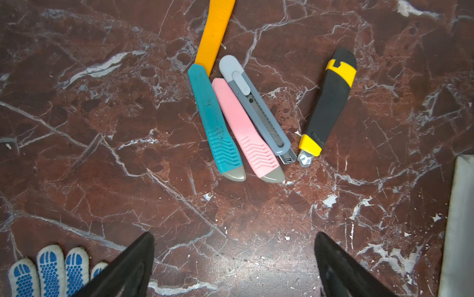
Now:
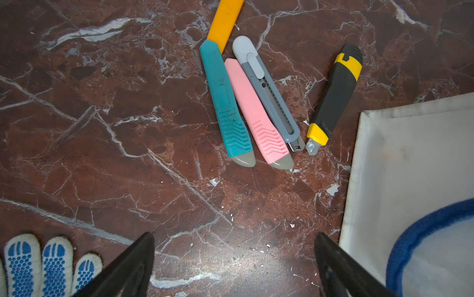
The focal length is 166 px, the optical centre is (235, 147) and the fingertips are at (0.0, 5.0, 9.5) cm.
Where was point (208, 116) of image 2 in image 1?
[199, 135]
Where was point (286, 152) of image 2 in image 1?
[276, 166]
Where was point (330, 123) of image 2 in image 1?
[323, 132]
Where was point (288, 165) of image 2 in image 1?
[279, 178]
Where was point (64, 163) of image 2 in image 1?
[79, 184]
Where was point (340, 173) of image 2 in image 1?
[338, 184]
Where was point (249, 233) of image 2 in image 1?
[243, 245]
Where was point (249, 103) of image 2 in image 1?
[237, 119]
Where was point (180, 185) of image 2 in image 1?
[176, 200]
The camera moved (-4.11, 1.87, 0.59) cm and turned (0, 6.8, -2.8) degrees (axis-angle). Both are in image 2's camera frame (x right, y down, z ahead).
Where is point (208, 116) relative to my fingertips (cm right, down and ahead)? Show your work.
Same point in image 1: (199, 135)
Lens distortion: small
Without the rotation = (199, 135) rotated by (0, -6.8, 2.8) degrees = (178, 132)
Shift in x = 178 - 208 = -30 px
Pixels from centre = 178 - 235 = -57 px
Depth = (focal length × move right - pixels from centre × move ahead) / shift = (166 × (-4.11) - (-57) × 0.59) / (-30) = (-682.26 - (-33.63)) / (-30) = -648.63 / (-30) = 21.6 cm
Right of the camera ≈ -3.5 cm
Down from the camera ≈ -3.7 cm
Offset = (right, down, depth) - fingertips = (-3.5, -3.7, 21.6) - (0.0, 5.0, 9.5) = (-3.5, -8.7, 12.1) cm
Is that point where the fingertips would close? no
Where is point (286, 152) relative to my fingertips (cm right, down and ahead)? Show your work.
Same point in image 1: (276, 166)
Lens distortion: small
Without the rotation = (276, 166) rotated by (0, -6.8, 2.8) degrees = (255, 167)
Shift in x = 255 - 286 = -31 px
Pixels from centre = 255 - 235 = 20 px
Depth = (focal length × move right - pixels from centre × move ahead) / shift = (166 × (-4.11) - 20 × 0.59) / (-31) = (-682.26 - 11.8) / (-31) = -694.06 / (-31) = 22.4 cm
Right of the camera = (x - centre x) × depth / focal length = (286 - 235) × 22.4 / 166 = 6.9 cm
Down from the camera = (y - centre y) × depth / focal length = (152 - 147) × 22.4 / 166 = 0.7 cm
Offset = (right, down, depth) - fingertips = (6.9, 0.7, 22.4) - (0.0, 5.0, 9.5) = (6.9, -4.3, 12.9) cm
Is that point where the fingertips would close? no
